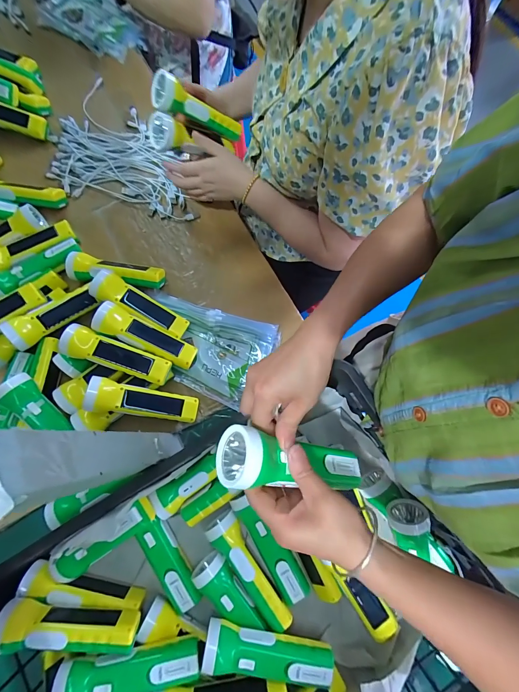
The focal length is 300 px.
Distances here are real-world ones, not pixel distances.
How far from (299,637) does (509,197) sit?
0.543m

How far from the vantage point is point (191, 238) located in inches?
24.15

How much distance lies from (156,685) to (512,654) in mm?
398

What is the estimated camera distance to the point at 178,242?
623 millimetres

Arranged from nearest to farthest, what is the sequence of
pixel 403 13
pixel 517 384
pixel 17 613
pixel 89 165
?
pixel 517 384 → pixel 403 13 → pixel 17 613 → pixel 89 165

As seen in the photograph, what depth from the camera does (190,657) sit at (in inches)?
15.47

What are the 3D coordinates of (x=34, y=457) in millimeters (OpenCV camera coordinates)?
(-135, 68, 184)

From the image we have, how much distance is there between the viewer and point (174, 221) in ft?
2.056

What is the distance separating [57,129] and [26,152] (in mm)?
83

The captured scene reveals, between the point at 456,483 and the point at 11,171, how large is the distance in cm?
91.6

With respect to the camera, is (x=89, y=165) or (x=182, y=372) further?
(x=89, y=165)

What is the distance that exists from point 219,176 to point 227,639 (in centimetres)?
69.2

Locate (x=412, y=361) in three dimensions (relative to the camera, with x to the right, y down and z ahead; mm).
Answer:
(127, 13, 251)

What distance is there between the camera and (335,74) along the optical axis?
0.390 metres

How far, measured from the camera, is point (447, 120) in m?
0.377

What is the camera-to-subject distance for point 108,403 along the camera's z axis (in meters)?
0.458

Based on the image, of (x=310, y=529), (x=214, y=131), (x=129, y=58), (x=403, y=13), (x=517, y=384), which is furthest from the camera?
(x=129, y=58)

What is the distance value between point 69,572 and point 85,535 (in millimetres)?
127

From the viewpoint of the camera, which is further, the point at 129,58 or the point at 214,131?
the point at 129,58

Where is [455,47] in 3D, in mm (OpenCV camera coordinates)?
(215, -327, 334)

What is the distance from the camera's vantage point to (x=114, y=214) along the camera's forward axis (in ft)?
2.057

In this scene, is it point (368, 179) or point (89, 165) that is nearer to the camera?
point (368, 179)

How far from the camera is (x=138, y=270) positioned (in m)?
0.553
